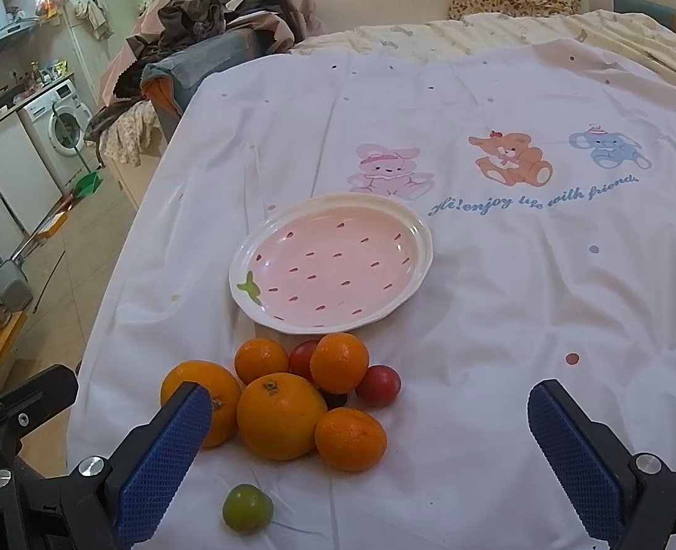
What distance is the small green fruit at column 247, row 509 from the camera at? In inches, please. Round it.
The small green fruit at column 247, row 509 sits about 8 inches away.

What distance is pixel column 605, row 371 from the camera at? In inches, please. Round it.
Pixel column 605, row 371 sits about 9 inches away.

What distance is the white sheet at column 573, row 297 from the camera at? In inches, please. Round it.
The white sheet at column 573, row 297 sits about 11 inches away.

What distance is the pink strawberry-print plate at column 418, row 235 from the camera at? In inches, please. Round it.
The pink strawberry-print plate at column 418, row 235 sits about 15 inches away.

What distance is pixel column 149, row 150 from the camera at? In inches, please. Round it.
Pixel column 149, row 150 sits about 35 inches away.

What distance is pixel column 364, row 445 from the camera at? In inches, please. Round it.
Pixel column 364, row 445 sits about 8 inches away.

